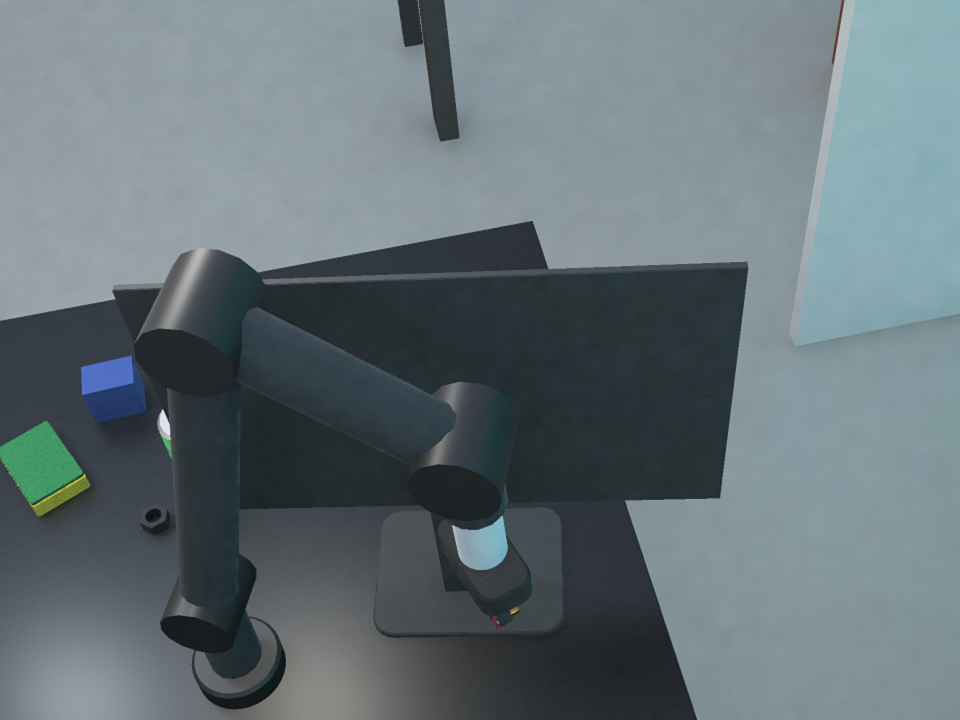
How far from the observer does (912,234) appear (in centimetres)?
233.0

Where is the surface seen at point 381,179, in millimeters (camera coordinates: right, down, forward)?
(-237, -435, 2963)

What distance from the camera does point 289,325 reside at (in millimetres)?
941

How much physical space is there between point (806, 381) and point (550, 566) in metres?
1.179

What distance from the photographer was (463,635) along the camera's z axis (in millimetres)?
1397

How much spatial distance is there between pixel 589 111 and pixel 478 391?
2.201m

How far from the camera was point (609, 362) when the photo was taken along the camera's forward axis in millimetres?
1159

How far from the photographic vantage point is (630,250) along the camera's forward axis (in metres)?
2.738

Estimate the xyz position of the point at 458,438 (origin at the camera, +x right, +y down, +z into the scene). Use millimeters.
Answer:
(-17, 61, 958)

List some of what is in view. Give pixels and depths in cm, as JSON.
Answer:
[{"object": "monitor", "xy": [572, 377], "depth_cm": 117.7}, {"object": "block", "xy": [113, 389], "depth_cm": 161.5}]

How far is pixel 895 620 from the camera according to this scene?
82.60 inches

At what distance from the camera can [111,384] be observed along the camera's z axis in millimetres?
1616

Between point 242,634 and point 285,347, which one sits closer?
point 285,347

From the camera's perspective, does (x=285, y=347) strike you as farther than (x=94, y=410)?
No

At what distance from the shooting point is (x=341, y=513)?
5.007 feet

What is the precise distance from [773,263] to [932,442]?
1.798 feet

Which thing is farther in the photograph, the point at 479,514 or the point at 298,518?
the point at 298,518

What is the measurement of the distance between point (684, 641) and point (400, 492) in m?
0.950
